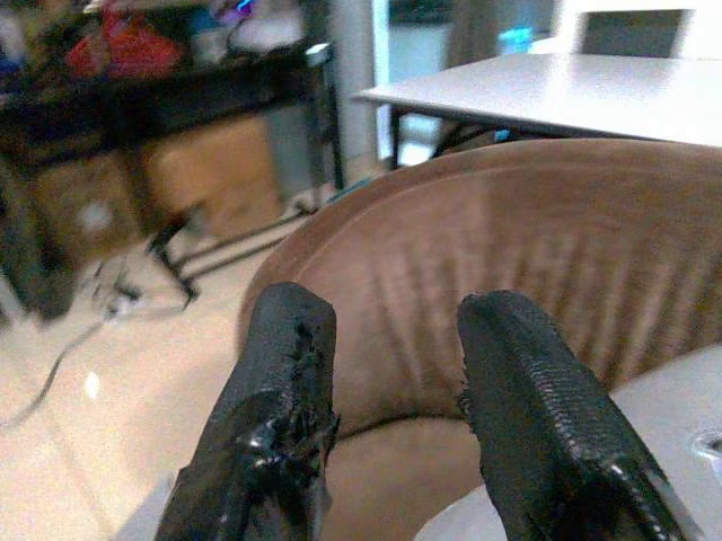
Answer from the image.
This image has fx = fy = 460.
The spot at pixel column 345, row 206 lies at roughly 57.2 cm from the camera.
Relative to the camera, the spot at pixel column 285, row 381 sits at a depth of 6.5 cm.
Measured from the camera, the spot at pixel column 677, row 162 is 47.9 cm away.
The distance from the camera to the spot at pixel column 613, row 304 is 48.2 cm.
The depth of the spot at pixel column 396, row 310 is 55.7 cm.
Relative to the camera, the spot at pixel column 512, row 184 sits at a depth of 54.5 cm.
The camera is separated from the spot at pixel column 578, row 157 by 53.2 cm.
